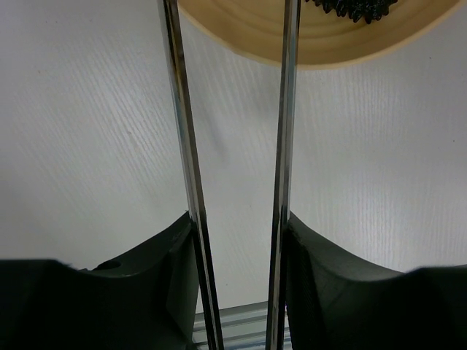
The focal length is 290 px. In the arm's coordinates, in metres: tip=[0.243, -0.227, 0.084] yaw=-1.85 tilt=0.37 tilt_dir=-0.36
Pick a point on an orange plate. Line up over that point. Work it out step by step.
Orange plate: at (249, 25)
Going straight down, the gripper lands at: (236, 154)
Gap right in the image ≈ 0.008 m
Gap up in the image ≈ 0.085 m
Image right, in the arm's axes = (cos(yaw), sin(yaw)) = (cos(-1.85), sin(-1.85)) = (-0.276, -0.961)
Image up, in the arm's axes = (-sin(yaw), cos(yaw)) = (0.961, -0.276)
Move = gap right × image right + gap up × image up = 0.008 × (-0.276, -0.961) + 0.085 × (0.961, -0.276) = (0.079, -0.031) m
Target = tip + move = (0.243, -0.227) + (0.079, -0.031) = (0.322, -0.258) m
Distance to move = √(0.079² + (-0.031)²) = 0.085 m
Already lined up (within 0.02 m)? 0.085 ≥ 0.02, so no
